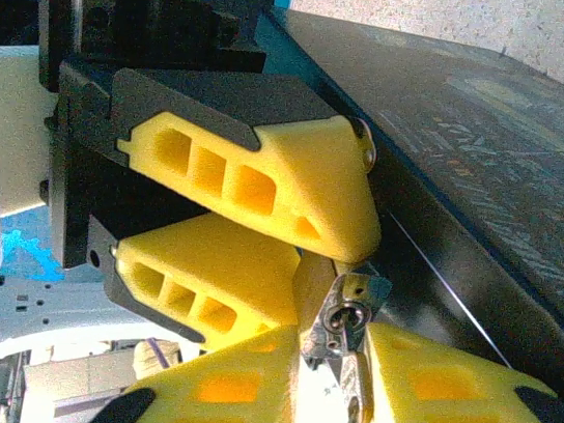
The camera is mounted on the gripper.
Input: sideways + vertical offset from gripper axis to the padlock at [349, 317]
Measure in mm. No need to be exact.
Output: Right by 5 mm, then up by 2 mm
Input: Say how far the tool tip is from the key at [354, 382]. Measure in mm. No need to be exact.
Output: 9 mm
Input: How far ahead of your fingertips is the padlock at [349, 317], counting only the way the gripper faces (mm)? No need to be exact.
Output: 7 mm
